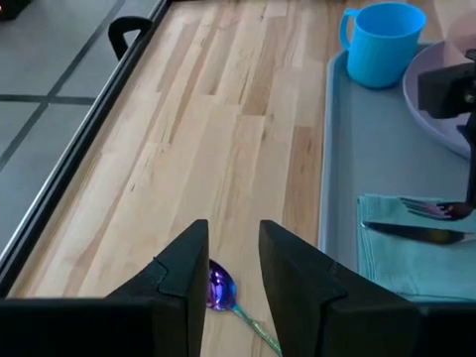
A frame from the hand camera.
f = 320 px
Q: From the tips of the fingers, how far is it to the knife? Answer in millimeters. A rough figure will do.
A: Looks like 326 mm.
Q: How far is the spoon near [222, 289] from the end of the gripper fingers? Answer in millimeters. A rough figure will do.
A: About 245 mm from the spoon near [222, 289].
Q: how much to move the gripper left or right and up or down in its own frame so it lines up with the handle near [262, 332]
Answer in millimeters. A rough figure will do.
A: The sideways and vertical offset from the gripper's axis to the handle near [262, 332] is 43 mm to the right and 195 mm down.
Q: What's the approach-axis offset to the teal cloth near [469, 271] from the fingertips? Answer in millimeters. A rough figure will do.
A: It's 165 mm.
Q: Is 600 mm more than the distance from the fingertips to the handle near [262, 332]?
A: yes
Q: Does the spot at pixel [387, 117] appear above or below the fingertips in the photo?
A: In the photo, the spot at pixel [387, 117] is above the fingertips.
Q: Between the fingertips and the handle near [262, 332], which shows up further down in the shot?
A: In the shot, the handle near [262, 332] appears further down.
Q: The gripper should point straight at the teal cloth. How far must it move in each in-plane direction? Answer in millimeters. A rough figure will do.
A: 243 mm to the right and 132 mm down, then it's aligned.
